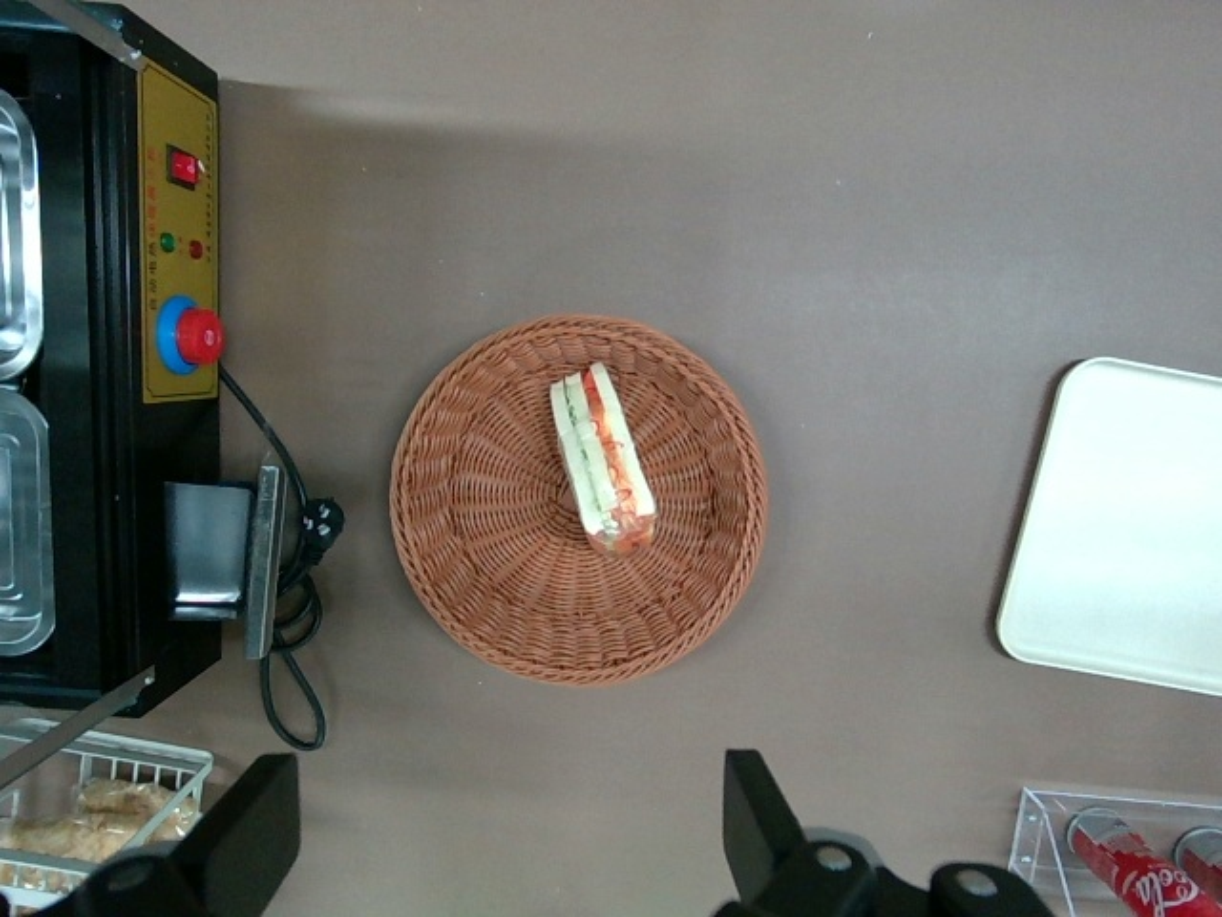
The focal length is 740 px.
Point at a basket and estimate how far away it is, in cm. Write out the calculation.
Pixel: (503, 564)
Edges: (390, 499), (766, 499)
Apparent size = 766 − 390 = 376 px
True size ≈ 29.1 cm
Distance from the camera = focal length × true size / apparent size = 740 × 29.1 / 376 = 57.3 cm
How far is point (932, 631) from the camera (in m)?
0.64
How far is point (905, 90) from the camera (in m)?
0.58
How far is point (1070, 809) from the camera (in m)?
0.66
